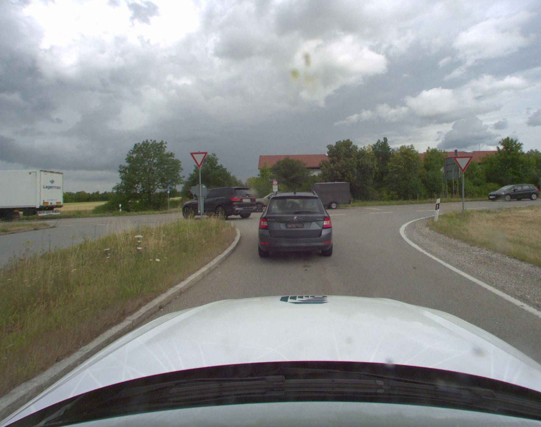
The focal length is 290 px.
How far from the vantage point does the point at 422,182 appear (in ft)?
120

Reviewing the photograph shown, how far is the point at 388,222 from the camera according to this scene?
11.6m

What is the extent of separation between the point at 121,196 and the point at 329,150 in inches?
1020

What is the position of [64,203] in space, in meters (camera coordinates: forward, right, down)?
(25.72, -16.81, -0.96)

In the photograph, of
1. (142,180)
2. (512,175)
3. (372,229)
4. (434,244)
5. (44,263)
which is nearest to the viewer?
(44,263)

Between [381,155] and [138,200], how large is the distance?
33.8 metres

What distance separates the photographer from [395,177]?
37064mm

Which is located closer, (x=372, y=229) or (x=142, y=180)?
(x=372, y=229)

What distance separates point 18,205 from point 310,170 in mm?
39604

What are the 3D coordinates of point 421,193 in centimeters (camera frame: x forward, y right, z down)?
(3493, 1933, -245)

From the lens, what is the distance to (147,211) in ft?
112

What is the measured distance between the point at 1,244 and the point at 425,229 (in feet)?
47.3

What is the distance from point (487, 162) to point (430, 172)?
12.9 metres

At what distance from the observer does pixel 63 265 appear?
6071 millimetres

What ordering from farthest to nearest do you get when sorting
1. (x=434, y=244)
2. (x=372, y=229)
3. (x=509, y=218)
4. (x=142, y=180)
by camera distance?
(x=142, y=180) > (x=509, y=218) > (x=372, y=229) > (x=434, y=244)

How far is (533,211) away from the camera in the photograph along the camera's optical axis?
1320cm

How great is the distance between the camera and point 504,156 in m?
35.5

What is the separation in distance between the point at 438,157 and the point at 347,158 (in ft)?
53.6

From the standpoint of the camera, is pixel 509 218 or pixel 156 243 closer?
pixel 156 243

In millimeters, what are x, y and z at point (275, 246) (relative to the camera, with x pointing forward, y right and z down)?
(5797, 118, 642)

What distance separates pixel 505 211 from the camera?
13310 millimetres

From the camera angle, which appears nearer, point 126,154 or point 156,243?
point 156,243

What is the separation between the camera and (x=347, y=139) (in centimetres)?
3654
